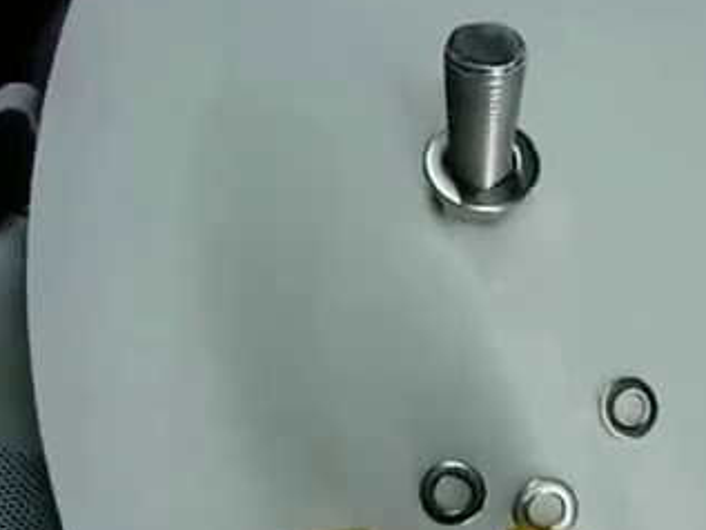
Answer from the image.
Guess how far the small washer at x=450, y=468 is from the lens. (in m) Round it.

Depth: 0.14 metres.

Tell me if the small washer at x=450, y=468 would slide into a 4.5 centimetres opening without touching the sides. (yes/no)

yes

